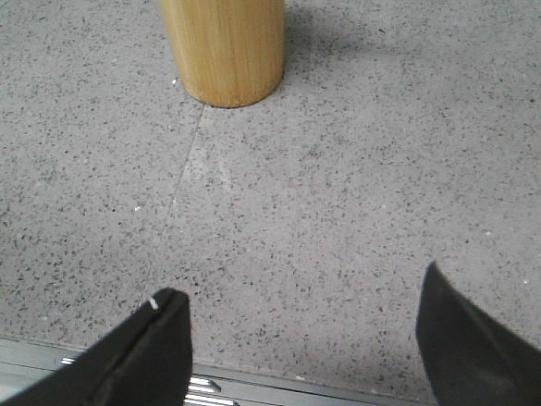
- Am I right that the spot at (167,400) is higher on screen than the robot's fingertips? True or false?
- False.
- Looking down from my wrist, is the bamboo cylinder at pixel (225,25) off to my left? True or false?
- true
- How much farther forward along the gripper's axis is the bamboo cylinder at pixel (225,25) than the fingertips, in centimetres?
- Close to 19.1 centimetres.
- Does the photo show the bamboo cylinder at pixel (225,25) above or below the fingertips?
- In the photo, the bamboo cylinder at pixel (225,25) is above the fingertips.
